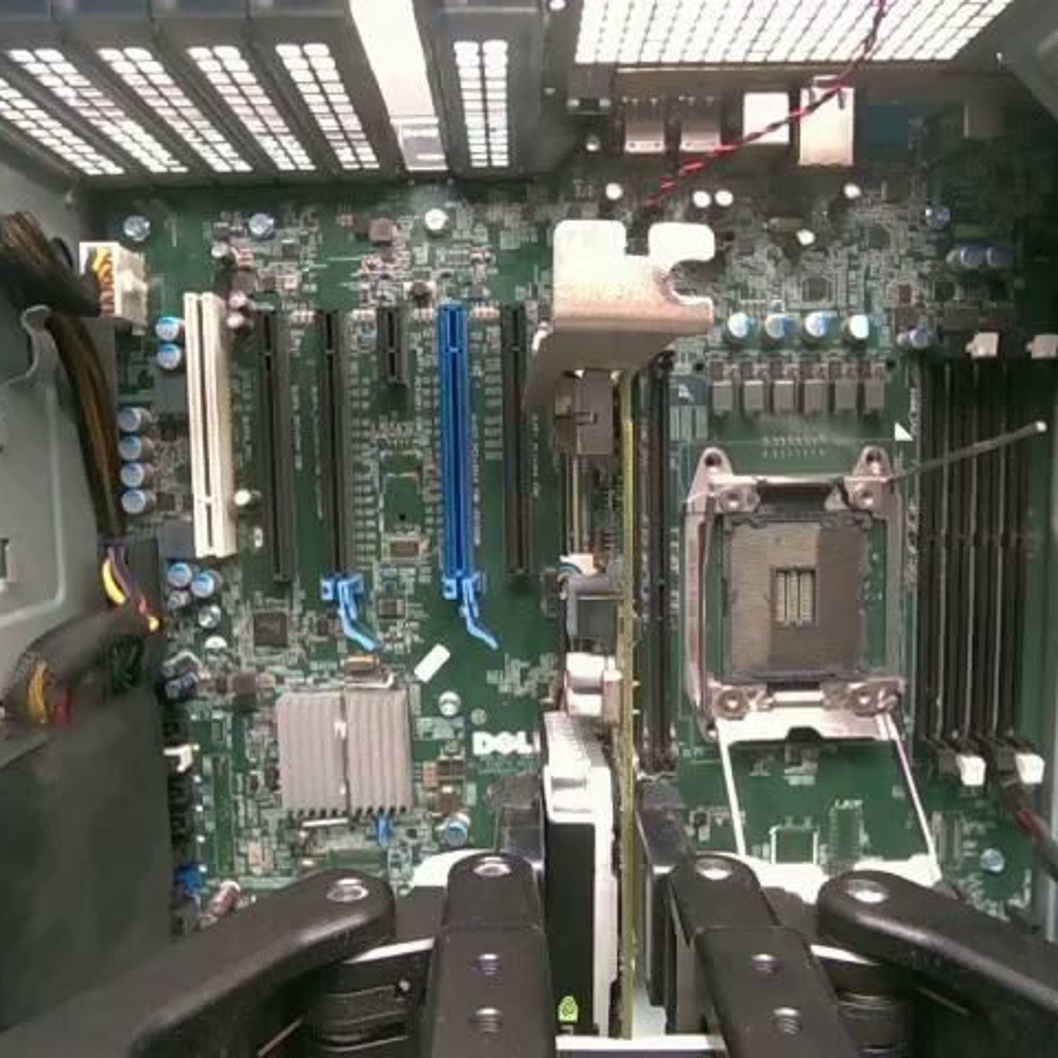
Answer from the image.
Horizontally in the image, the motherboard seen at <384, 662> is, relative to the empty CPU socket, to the left.
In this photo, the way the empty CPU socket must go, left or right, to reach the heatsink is left.
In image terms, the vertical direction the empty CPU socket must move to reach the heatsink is down.
